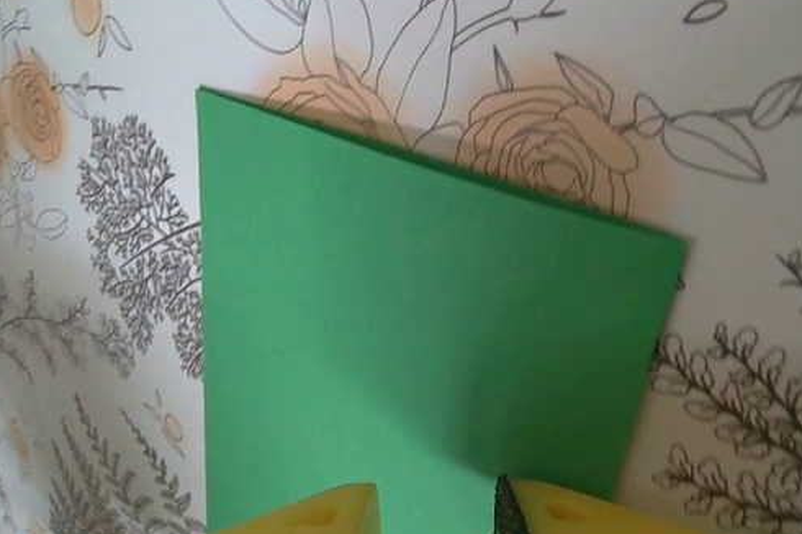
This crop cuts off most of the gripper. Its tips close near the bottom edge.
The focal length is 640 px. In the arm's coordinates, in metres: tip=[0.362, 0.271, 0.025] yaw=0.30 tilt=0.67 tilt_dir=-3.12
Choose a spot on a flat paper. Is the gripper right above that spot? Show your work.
Flat paper: pixel (413, 316)
Where the gripper would land: (482, 475)
Gap right in the picture ≈ -0.012 m
Gap up in the picture ≈ 0.025 m
Picture right, in the arm's axes = (cos(yaw), sin(yaw)) = (cos(0.30), sin(0.30)) = (0.955, 0.296)
Picture up, in the arm's axes = (-sin(yaw), cos(yaw)) = (-0.296, 0.955)
Move = gap right × picture right + gap up × picture up = -0.012 × (0.955, 0.296) + 0.025 × (-0.296, 0.955) = (-0.019, 0.020) m
Goal = tip + move = (0.362, 0.271) + (-0.019, 0.020) = (0.343, 0.291) m
Length of the move = √((-0.019)² + 0.020²) = 0.028 m
Lined up (within 0.02 m)? 0.028 ≥ 0.02, so no
